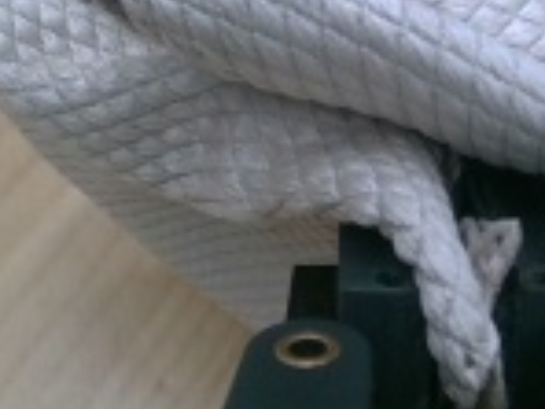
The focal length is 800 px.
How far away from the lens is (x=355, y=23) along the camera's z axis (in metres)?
0.08

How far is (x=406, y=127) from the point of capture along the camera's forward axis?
89mm

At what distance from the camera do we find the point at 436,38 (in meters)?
0.08

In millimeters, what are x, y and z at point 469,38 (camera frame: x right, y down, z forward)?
(21, -17, 81)

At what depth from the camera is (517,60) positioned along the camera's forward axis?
0.08m

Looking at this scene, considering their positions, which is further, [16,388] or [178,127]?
[16,388]

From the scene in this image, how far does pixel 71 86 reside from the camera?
100 mm

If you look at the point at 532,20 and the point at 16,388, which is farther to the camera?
the point at 16,388

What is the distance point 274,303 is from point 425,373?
0.06 meters

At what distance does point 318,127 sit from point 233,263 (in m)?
0.04

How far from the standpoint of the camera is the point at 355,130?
0.300 ft

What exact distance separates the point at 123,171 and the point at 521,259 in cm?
5.1

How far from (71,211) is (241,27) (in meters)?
0.11

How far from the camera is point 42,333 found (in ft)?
0.55

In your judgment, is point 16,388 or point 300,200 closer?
point 300,200

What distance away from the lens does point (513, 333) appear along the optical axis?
0.08 meters

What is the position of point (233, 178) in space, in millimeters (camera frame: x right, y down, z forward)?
(-4, -3, 98)

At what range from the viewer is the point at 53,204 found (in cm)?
18.2

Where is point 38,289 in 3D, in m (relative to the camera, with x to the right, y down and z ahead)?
(-0.048, 0.018, 0.173)

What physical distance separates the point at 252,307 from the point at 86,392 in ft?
0.14
